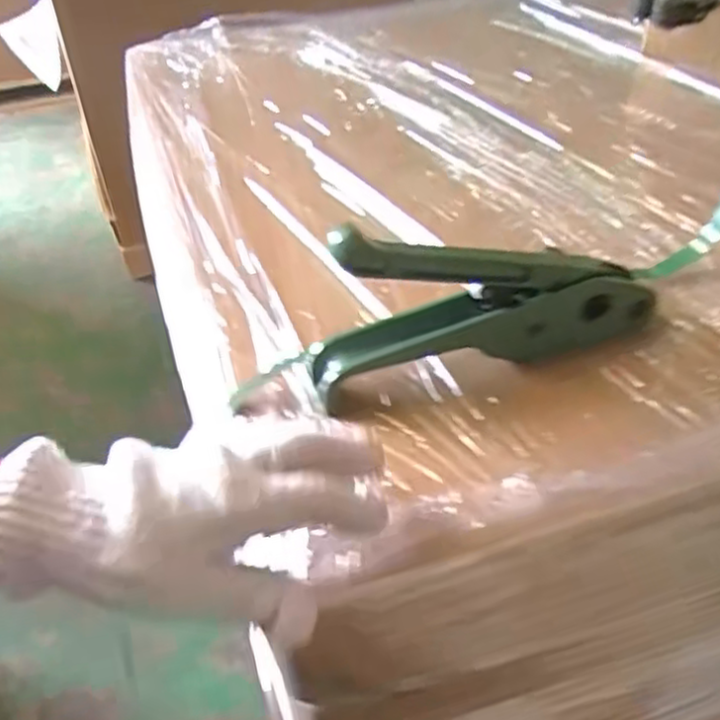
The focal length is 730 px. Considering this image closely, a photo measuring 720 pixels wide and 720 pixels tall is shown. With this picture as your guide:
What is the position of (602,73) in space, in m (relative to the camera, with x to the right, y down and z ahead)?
(0.319, -0.376, 0.963)

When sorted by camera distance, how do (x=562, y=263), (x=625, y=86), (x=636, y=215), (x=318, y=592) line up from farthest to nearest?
1. (x=625, y=86)
2. (x=636, y=215)
3. (x=562, y=263)
4. (x=318, y=592)

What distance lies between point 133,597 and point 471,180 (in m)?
0.547

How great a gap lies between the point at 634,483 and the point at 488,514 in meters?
0.095

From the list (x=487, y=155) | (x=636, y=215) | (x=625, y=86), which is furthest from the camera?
(x=625, y=86)

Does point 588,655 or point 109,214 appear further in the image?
point 109,214

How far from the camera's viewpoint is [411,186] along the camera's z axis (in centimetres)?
74.5

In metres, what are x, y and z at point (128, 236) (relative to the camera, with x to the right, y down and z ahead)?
(-0.662, -0.351, 2.095)

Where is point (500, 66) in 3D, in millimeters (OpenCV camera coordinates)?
(208, -433, 1085)

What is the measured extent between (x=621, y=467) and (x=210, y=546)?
261 millimetres

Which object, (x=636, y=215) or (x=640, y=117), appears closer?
(x=636, y=215)

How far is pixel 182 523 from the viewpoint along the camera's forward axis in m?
0.313

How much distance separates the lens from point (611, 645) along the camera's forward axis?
1.765 ft

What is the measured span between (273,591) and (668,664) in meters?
0.432

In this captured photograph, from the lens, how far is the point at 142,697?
4.089 feet

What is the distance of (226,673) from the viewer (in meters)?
1.315

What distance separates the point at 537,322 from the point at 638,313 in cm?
8.5

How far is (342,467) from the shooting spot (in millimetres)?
381

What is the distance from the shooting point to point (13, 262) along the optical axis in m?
2.310

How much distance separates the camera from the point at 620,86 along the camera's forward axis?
3.121 feet

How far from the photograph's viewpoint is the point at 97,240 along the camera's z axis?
2.253m

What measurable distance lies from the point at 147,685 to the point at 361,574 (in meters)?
1.025

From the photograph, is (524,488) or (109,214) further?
(109,214)
